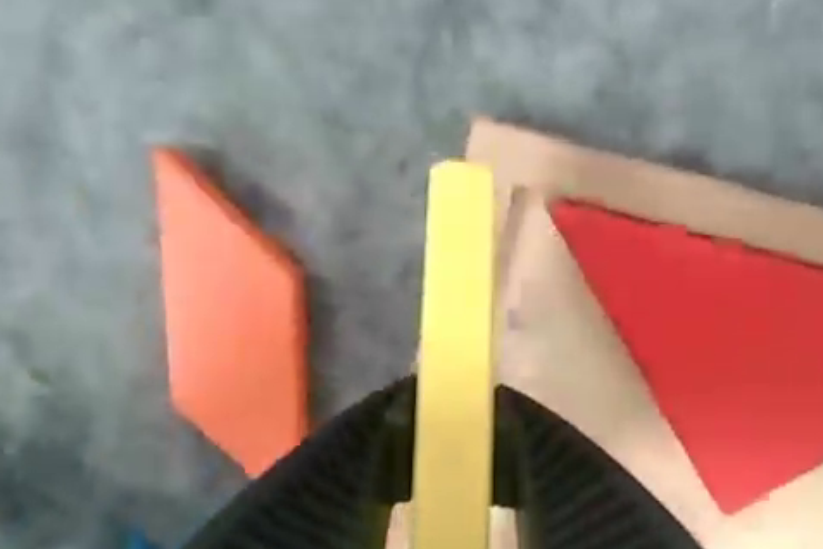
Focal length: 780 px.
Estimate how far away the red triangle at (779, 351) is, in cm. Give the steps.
Actual size ≈ 4.8 cm
Endpoints: (737, 511), (803, 262)
Apparent size = √((803 - 737)² + (511 - 262)²) = 258 px
Depth = focal length · actual size / apparent size = 780 · 4.8 / 258 = 14.5 cm
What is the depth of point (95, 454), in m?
0.166
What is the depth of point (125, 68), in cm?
15.2
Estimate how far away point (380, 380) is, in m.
0.158
